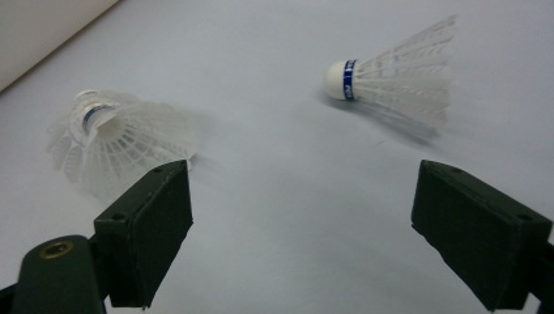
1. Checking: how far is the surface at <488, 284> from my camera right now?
The distance between the lens and the surface at <488, 284> is 7.1 cm.
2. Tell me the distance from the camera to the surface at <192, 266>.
Along the camera's viewing axis, the surface at <192, 266> is 15.4 cm out.
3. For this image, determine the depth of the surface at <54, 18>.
The surface at <54, 18> appears at a camera distance of 25.7 cm.
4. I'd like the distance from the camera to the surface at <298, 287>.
The scene depth at the surface at <298, 287> is 14.2 cm.
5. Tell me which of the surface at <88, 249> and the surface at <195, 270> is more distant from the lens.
Given the surface at <88, 249> and the surface at <195, 270>, the farther one from the lens is the surface at <195, 270>.
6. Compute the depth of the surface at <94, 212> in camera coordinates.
The surface at <94, 212> sits 17.9 cm from the camera.
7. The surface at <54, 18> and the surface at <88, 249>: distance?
A string stretched from the surface at <54, 18> to the surface at <88, 249> would measure 29.2 cm.
